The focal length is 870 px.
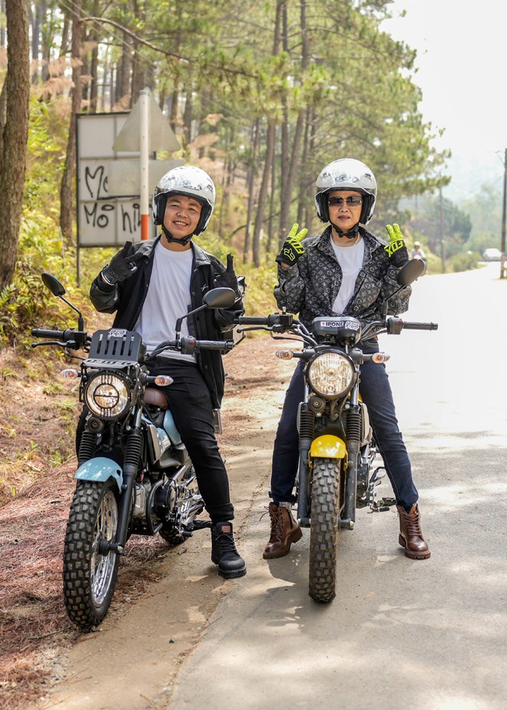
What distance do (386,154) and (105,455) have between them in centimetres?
4103

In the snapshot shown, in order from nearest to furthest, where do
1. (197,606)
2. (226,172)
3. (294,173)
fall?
(197,606) < (294,173) < (226,172)

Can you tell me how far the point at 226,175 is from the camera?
214ft

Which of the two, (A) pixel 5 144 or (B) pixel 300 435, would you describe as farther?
(A) pixel 5 144

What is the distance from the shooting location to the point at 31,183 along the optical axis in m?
15.0

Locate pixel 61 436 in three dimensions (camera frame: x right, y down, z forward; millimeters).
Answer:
(-1934, 814, 8773)

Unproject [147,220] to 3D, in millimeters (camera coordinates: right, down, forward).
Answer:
(-1191, -1509, 9773)

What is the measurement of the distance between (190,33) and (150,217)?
1412cm

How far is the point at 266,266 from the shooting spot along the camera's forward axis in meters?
33.5

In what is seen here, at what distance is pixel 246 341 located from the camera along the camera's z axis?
1697cm

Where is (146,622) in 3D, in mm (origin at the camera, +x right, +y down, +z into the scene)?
(-515, 1288, 4199)

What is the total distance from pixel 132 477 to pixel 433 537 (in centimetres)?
210

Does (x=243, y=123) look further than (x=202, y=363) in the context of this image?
Yes

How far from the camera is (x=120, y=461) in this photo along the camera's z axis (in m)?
4.37

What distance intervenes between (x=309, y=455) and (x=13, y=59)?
796 centimetres

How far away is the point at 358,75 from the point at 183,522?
38542mm

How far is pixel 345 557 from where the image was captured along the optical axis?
200 inches

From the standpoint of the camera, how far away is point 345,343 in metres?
4.50

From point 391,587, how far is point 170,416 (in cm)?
148

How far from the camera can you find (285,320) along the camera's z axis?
4.60 meters

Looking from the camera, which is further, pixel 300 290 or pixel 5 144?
pixel 5 144

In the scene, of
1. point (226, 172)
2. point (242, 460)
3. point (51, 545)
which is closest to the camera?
point (51, 545)

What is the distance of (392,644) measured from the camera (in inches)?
151
